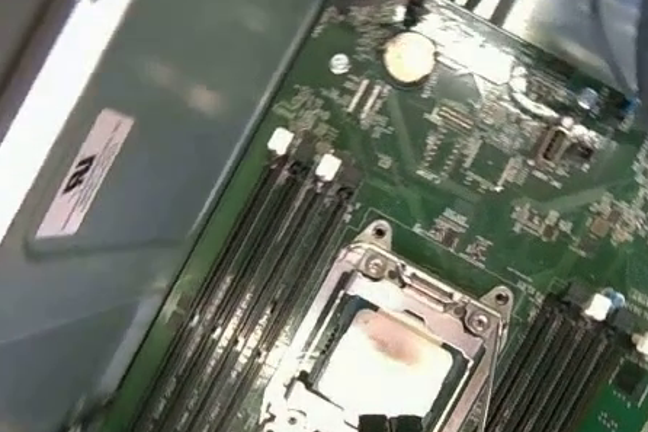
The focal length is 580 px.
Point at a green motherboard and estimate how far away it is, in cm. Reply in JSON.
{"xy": [504, 169], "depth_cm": 23.3}
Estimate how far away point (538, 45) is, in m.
0.246
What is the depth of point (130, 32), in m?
0.106
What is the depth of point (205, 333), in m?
0.230
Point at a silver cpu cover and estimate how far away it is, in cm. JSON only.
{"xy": [391, 342], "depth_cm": 22.5}
